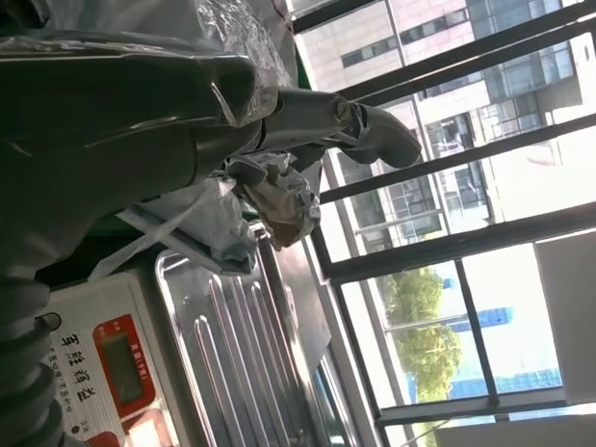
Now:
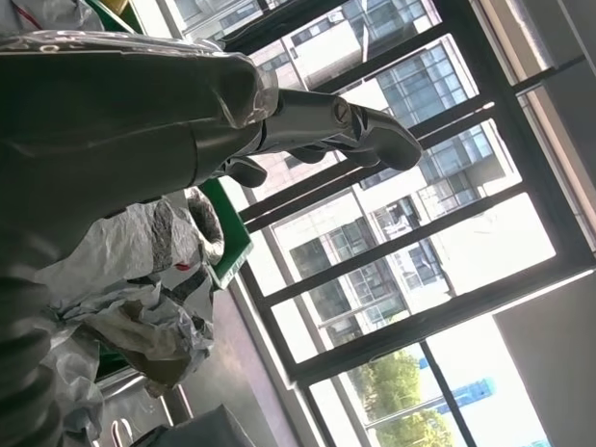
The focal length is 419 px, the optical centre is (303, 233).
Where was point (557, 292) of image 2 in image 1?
out of view
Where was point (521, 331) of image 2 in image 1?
[557, 266]
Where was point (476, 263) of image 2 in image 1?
[525, 193]
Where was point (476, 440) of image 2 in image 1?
[488, 359]
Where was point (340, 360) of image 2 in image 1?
[372, 266]
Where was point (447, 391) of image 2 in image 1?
[472, 310]
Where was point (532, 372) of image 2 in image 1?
[561, 305]
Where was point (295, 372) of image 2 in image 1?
[329, 270]
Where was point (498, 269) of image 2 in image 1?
[552, 201]
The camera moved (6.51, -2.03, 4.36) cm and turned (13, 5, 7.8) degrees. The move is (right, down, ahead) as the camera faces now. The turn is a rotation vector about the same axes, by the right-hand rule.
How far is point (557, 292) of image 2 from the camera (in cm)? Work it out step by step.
Same point in image 1: out of view, so can't triangulate
Estimated depth ~ 217.8 cm
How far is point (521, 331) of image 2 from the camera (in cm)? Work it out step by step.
Same point in image 1: (557, 266)
Lens distortion: small
With the camera's turn undone = (557, 266) rotated by (-13, -5, -7.8) degrees = (525, 328)
Shift in x = 525 - 521 = 4 px, too small to triangulate
Estimated depth ~ 226.2 cm
